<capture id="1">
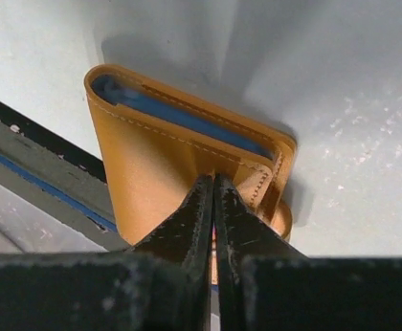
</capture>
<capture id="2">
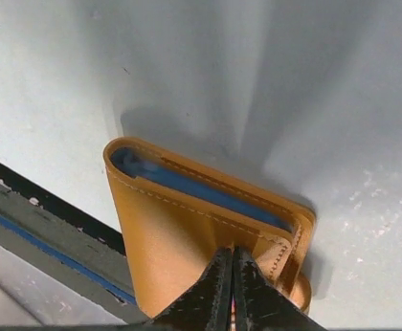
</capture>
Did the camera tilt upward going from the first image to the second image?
Yes.
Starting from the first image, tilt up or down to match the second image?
Up.
